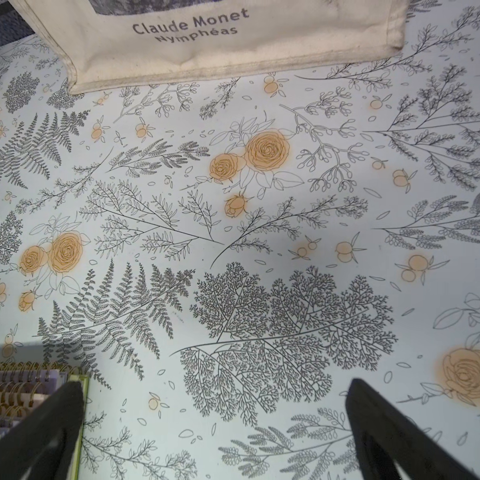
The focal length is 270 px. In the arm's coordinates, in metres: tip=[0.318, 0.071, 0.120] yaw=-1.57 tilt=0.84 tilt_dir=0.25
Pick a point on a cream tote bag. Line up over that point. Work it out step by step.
Cream tote bag: at (119, 42)
Going straight down, the gripper lands at: (251, 370)
Offset right in the image ≈ -0.117 m
Offset up in the image ≈ 0.289 m
Image right, in the arm's axes = (cos(yaw), sin(yaw)) = (cos(-1.57), sin(-1.57)) = (0.001, -1.000)
Image up, in the arm's axes = (-sin(yaw), cos(yaw)) = (1.000, 0.001)
Move = offset right × image right + offset up × image up = -0.117 × (0.001, -1.000) + 0.289 × (1.000, 0.001) = (0.289, 0.117) m
Goal = tip + move = (0.318, 0.071) + (0.289, 0.117) = (0.607, 0.188) m
Distance to move = √(0.289² + 0.117²) = 0.312 m
Lined up before moving (within 0.02 m)? 0.312 ≥ 0.02, so no
